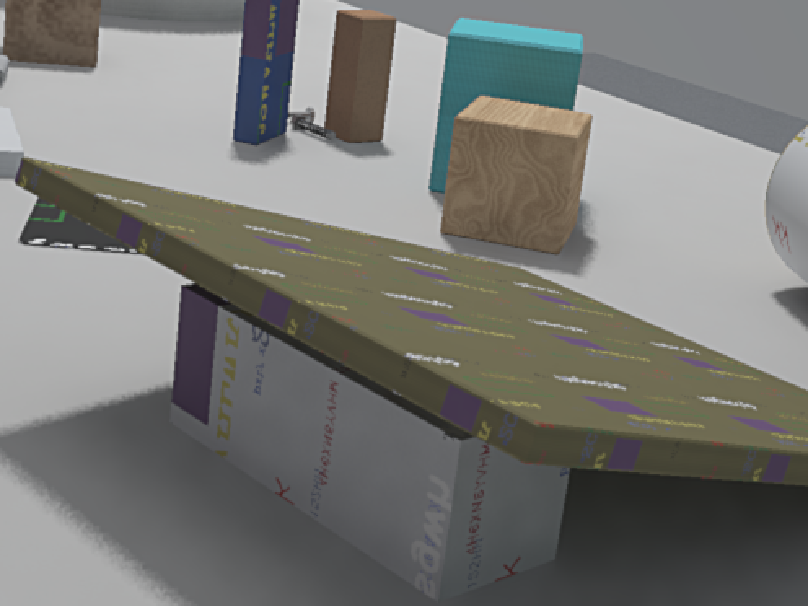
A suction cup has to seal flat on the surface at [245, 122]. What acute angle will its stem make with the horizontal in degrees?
roughly 0°
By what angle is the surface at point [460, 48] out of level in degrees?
roughly 90°
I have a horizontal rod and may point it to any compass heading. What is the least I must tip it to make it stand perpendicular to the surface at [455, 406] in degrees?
roughly 16°
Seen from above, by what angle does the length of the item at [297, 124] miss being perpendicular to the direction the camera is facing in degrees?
roughly 49°
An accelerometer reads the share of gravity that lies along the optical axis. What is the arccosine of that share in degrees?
roughly 71°
